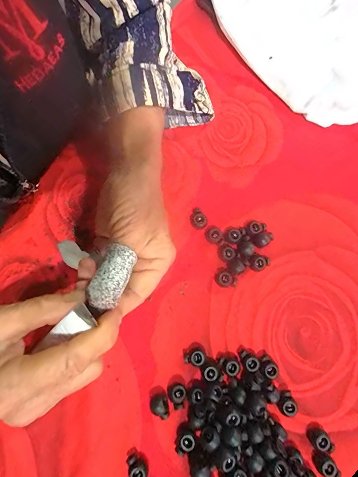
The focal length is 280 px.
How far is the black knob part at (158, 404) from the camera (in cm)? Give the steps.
Endpoints: (162, 392), (162, 419)
Physical span ≈ 2.2 cm
Apparent span = 419 - 392 = 27 px
Depth = focal length * physical span / apparent span = 280 * 2.2 / 27 = 22.8 cm
